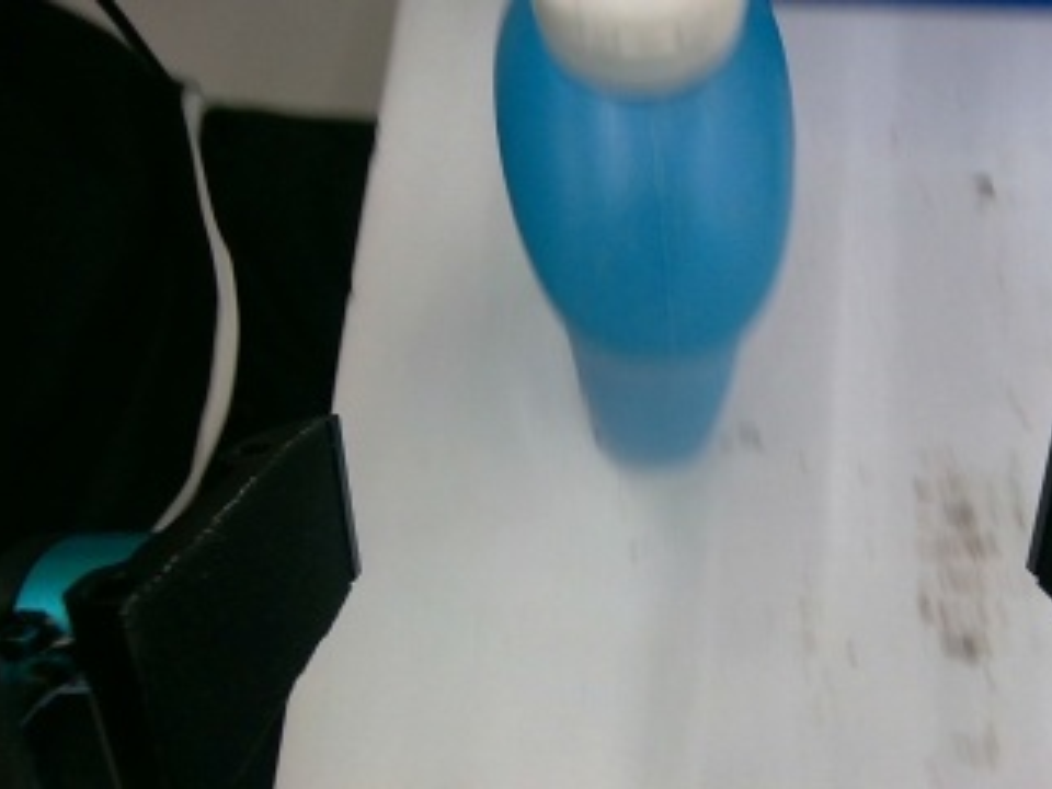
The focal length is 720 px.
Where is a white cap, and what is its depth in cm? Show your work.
Position in the image: (636, 44)
Endpoints: (550, 47), (731, 47)
Apparent span = 731 - 550 = 181 px
Actual span ≈ 2.7 cm
Depth = focal length * actual span / apparent span = 720 * 2.7 / 181 = 10.7 cm
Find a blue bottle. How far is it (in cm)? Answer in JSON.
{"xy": [645, 149], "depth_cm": 11.3}
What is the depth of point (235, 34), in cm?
108.0
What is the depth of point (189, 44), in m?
1.079
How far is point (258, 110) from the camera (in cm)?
42.5
